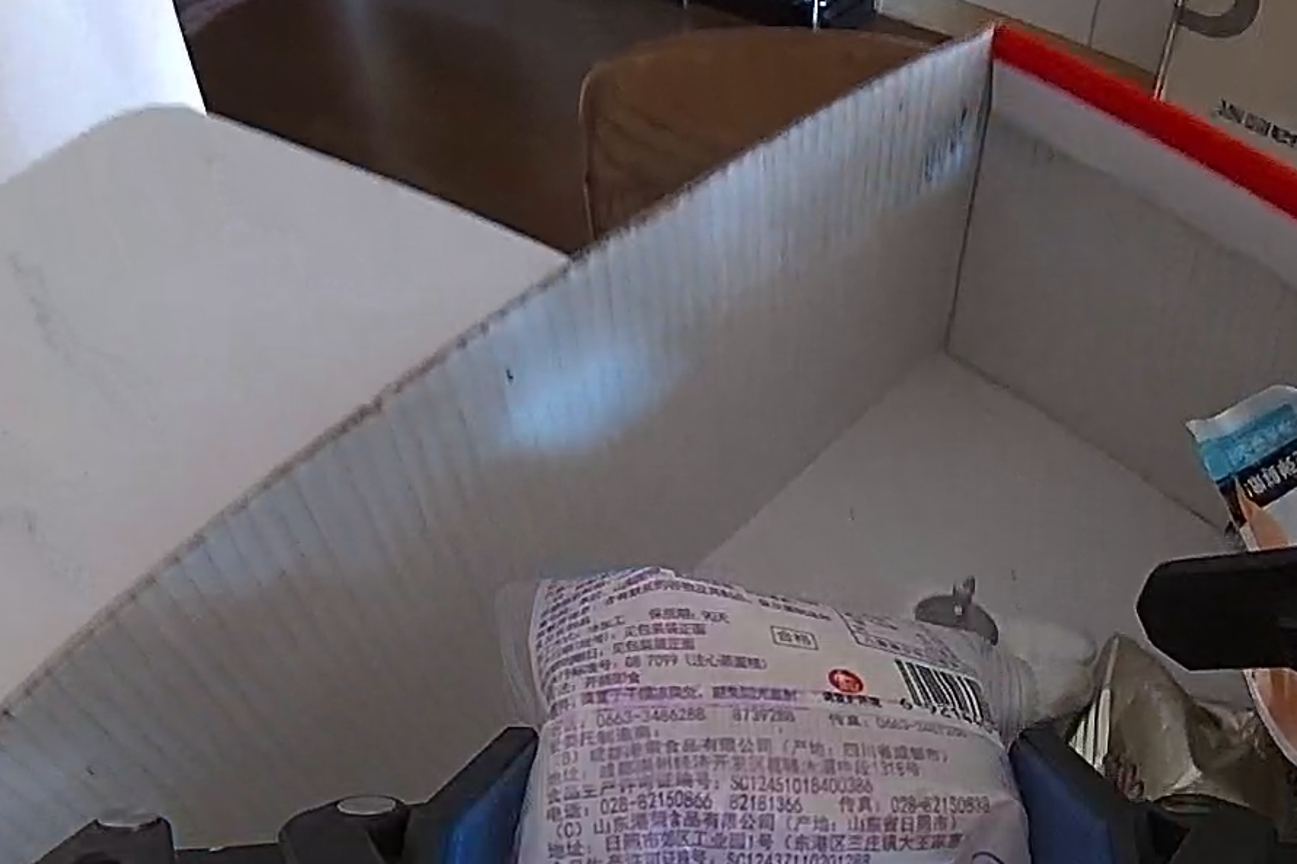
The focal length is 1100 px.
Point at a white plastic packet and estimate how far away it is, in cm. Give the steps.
Pixel: (770, 790)
Edges: (532, 776), (1024, 826)
Apparent size = sqrt((1024 - 532)^2 + (826 - 776)^2) = 495 px
True size ≈ 5.7 cm
Depth = focal length * true size / apparent size = 1100 * 5.7 / 495 = 12.7 cm
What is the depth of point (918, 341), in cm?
30.4
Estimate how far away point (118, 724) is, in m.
0.15
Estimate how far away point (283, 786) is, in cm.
18.8
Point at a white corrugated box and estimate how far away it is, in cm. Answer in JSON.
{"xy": [931, 335], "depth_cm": 30.7}
